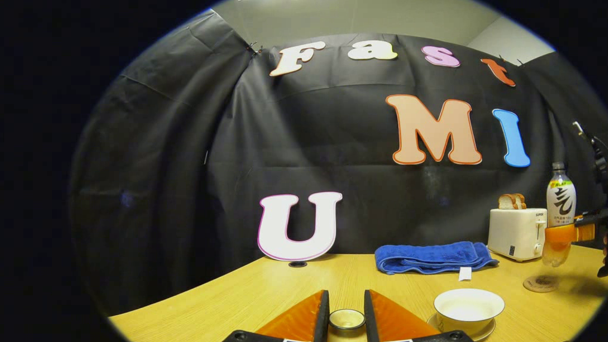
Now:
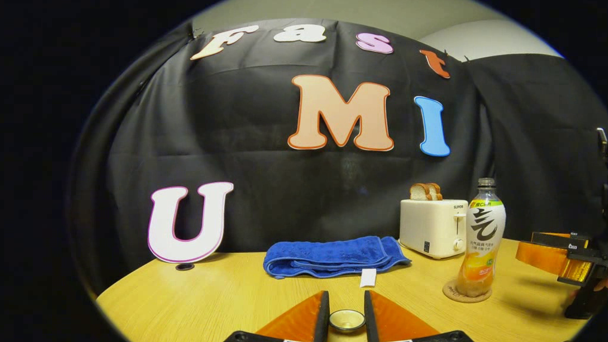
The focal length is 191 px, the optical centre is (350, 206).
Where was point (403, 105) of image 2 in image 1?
[484, 119]
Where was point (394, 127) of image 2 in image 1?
[480, 141]
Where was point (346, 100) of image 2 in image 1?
[436, 118]
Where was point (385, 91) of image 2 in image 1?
[467, 107]
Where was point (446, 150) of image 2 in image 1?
[527, 161]
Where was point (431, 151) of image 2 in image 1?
[514, 162]
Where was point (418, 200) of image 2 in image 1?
[505, 209]
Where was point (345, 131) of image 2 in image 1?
[440, 147]
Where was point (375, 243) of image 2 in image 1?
[468, 247]
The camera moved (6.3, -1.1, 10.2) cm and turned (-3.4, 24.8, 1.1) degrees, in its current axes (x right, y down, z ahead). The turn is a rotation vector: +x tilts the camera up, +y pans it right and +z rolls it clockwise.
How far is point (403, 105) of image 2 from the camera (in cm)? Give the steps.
Match in image 1: (484, 119)
Lens distortion: too large to triangulate
Estimated depth ≈ 72.2 cm
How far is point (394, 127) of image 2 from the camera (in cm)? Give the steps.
Match in image 1: (480, 141)
Lens distortion: too large to triangulate
Estimated depth ≈ 72.1 cm
